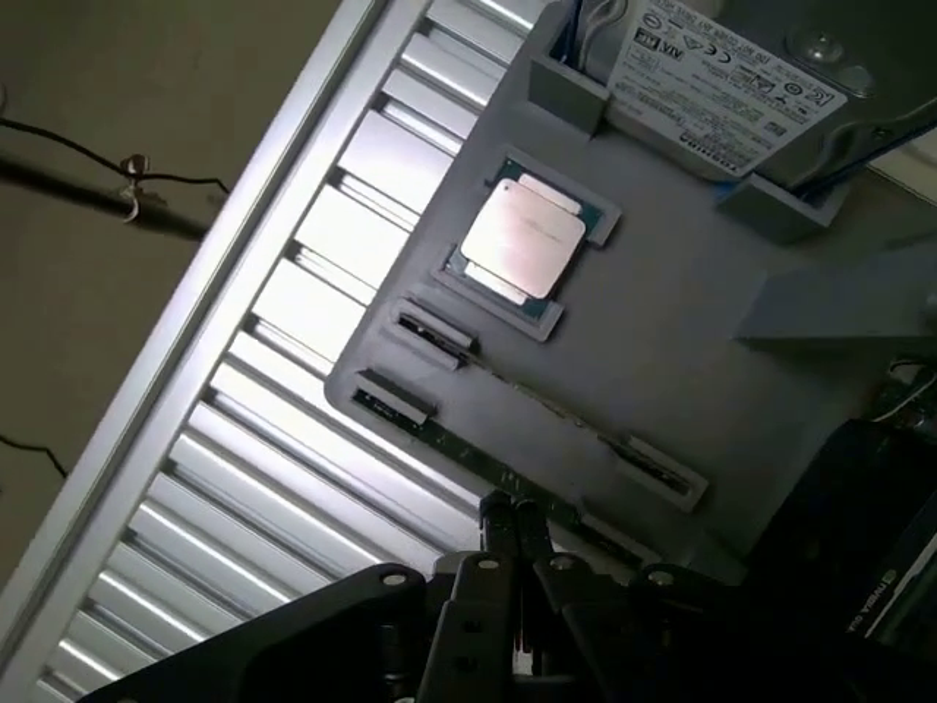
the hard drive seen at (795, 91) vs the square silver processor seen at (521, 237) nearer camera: hard drive
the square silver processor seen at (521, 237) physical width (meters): 0.042
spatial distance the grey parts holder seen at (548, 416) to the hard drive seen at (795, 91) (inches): 5.8
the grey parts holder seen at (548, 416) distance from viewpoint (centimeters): 25.1
